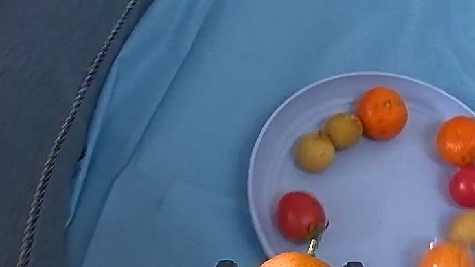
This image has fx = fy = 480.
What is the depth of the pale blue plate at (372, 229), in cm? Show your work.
Actual size ≈ 14.6 cm
Edge pixels: (256, 141), (452, 201)
Apparent size = √((452 − 256)² + (201 − 141)²) = 205 px
Depth = focal length × actual size ÷ apparent size = 480 × 14.6 ÷ 205 = 34.2 cm
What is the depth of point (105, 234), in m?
0.30
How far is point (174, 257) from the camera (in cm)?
29.9
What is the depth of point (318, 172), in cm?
33.6
